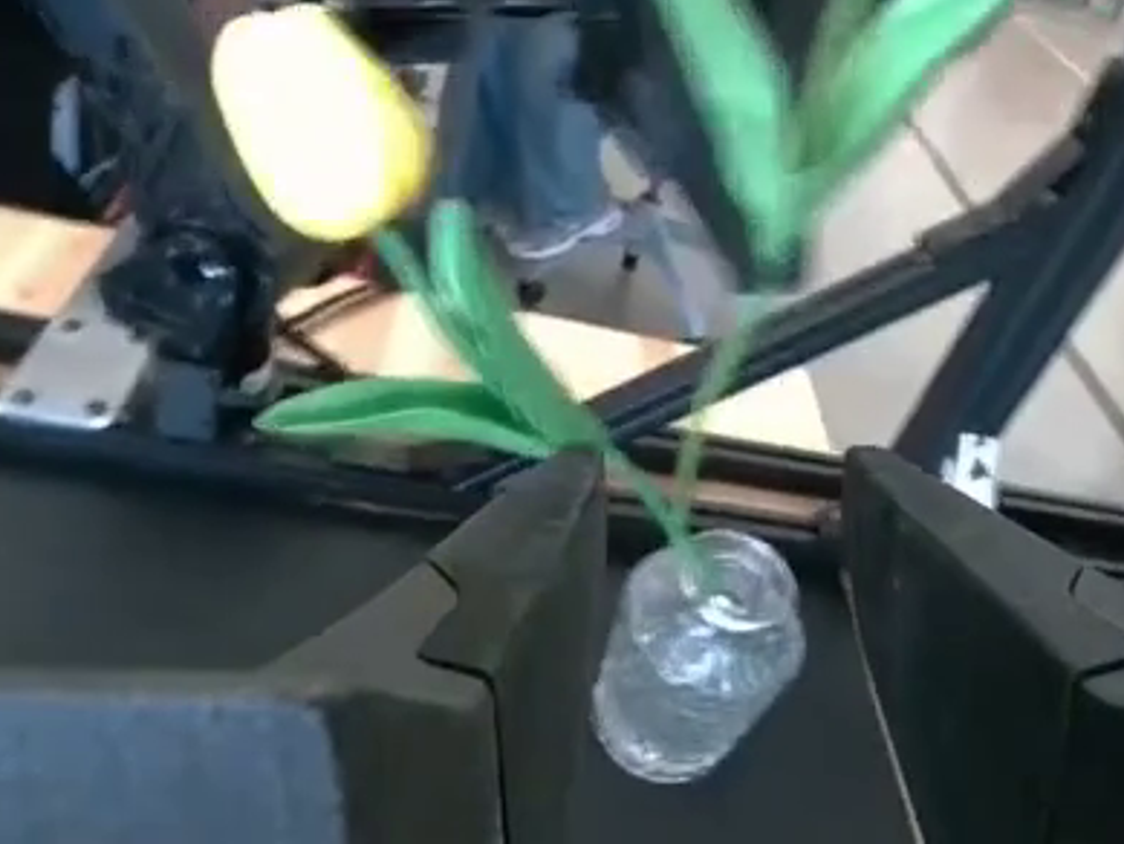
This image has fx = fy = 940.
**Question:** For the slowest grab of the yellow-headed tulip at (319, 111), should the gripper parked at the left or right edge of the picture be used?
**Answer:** right

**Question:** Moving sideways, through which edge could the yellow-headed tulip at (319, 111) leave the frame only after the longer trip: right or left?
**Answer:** right

